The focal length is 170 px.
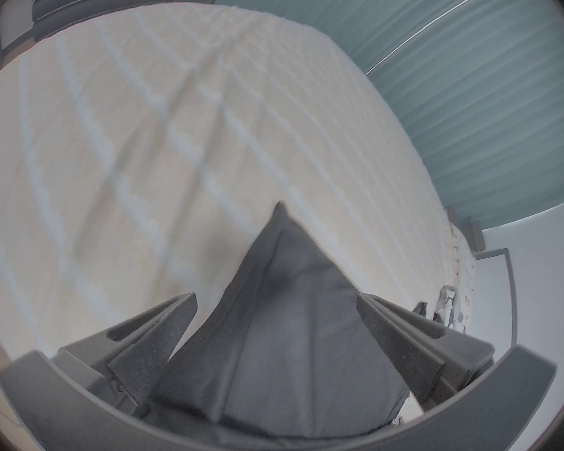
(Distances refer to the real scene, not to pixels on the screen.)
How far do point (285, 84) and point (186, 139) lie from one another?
249 mm

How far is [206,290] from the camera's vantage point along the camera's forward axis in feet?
0.476

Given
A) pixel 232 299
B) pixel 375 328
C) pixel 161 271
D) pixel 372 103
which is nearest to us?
pixel 375 328

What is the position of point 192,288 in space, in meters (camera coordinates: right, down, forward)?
(-0.078, 0.057, 0.138)

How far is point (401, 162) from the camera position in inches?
22.06

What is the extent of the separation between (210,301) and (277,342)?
0.083 m

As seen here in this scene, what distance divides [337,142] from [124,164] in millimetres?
345

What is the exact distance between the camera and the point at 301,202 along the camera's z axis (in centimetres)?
22.9

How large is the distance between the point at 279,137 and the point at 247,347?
262 mm

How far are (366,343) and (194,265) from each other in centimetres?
28.1

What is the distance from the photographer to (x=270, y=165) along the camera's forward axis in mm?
213

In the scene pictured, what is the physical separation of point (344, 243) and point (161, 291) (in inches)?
9.46

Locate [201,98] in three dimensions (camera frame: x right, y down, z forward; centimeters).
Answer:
(-10.2, -16.0, 17.5)

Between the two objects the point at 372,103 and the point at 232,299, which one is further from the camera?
the point at 372,103

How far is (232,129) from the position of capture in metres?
0.192

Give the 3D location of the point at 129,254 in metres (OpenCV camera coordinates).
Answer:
(-0.126, 0.026, 0.115)

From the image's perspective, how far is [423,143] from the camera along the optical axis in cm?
102.0

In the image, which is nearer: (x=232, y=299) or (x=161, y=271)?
(x=161, y=271)

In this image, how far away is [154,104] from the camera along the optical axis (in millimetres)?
140

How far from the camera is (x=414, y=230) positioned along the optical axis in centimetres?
46.7

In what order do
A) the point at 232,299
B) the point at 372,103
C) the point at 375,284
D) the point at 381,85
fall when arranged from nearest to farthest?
the point at 232,299 < the point at 375,284 < the point at 372,103 < the point at 381,85

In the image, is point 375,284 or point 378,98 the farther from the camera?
point 378,98

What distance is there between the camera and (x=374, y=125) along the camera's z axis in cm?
49.4
